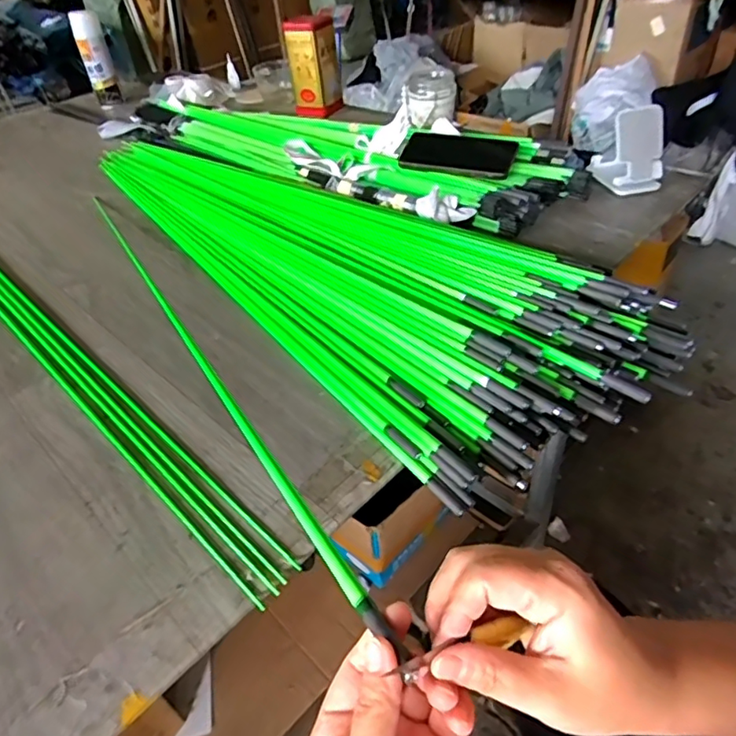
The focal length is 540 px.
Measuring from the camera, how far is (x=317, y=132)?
0.937m

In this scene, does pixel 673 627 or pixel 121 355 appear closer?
pixel 673 627

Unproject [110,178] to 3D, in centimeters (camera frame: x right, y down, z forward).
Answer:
(-46.2, -33.9, 96.1)

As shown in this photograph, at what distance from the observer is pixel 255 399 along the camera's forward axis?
50.4 cm

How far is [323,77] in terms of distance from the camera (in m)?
1.089

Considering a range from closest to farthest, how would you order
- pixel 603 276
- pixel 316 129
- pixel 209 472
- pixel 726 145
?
pixel 209 472 → pixel 603 276 → pixel 316 129 → pixel 726 145

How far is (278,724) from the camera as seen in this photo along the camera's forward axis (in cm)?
90.3

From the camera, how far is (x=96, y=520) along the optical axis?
1.391ft

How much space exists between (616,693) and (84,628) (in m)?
0.327

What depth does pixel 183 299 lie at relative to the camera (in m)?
0.660

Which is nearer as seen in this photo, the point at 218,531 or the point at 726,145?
the point at 218,531

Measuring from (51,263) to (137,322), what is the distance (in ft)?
0.751

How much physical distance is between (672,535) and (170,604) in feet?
3.792

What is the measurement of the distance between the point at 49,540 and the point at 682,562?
3.921 feet

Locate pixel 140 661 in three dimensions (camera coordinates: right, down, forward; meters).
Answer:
(-0.145, 0.187, 0.341)

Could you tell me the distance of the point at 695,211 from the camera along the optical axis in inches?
67.04

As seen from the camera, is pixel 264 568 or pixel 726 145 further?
pixel 726 145

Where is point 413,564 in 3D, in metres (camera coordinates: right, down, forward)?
(0.094, 0.411, 1.120)

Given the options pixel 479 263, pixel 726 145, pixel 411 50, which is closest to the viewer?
pixel 479 263

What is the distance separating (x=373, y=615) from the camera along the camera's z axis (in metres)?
0.254

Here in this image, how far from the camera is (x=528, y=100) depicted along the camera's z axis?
207.9cm

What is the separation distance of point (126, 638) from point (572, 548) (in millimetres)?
1054

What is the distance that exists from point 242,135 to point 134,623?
0.871 m
